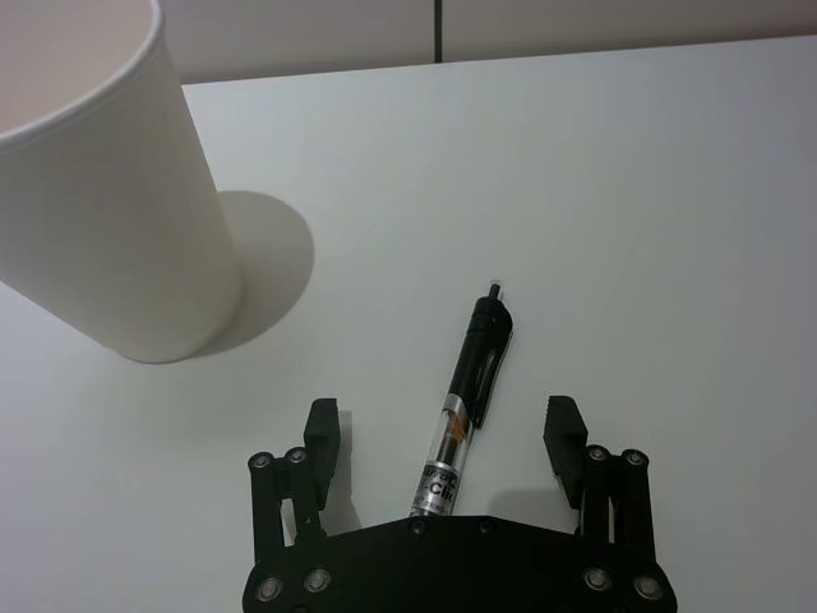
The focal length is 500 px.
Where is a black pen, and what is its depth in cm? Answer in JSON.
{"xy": [480, 354], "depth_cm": 18.6}
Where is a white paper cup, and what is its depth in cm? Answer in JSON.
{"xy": [115, 236], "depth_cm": 13.9}
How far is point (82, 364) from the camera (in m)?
0.201
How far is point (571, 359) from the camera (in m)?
0.196
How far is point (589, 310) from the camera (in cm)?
20.8
